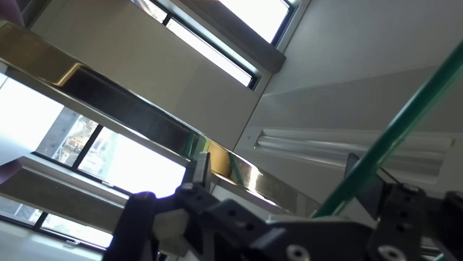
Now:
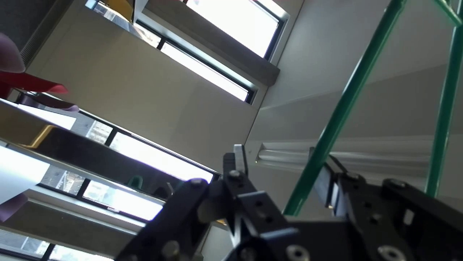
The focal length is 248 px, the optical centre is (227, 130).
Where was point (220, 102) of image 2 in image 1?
[222, 86]
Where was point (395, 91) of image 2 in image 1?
[405, 85]
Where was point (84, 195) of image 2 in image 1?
[79, 168]
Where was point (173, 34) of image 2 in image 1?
[180, 10]
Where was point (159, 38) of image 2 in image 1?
[165, 13]
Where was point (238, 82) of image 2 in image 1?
[242, 67]
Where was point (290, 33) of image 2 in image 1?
[300, 20]
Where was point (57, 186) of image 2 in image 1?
[52, 157]
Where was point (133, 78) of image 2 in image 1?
[136, 53]
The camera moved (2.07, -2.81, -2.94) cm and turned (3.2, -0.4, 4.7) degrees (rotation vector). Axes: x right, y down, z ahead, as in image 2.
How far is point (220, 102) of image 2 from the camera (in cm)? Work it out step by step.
In image 1: (222, 86)
Lens distortion: small
Corrected for the turn = (222, 86) rotated by (-3.2, 0.4, -4.7) degrees = (221, 101)
Shift in x = 221 − 220 = 1 px, too small to triangulate
Depth ≈ 364.1 cm
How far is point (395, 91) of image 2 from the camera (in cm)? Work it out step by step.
In image 1: (405, 85)
Lens distortion: small
Corrected for the turn = (405, 85) rotated by (-3.2, 0.4, -4.7) degrees = (402, 85)
Shift in x = 402 − 395 = 7 px, too small to triangulate
Depth ≈ 135.8 cm
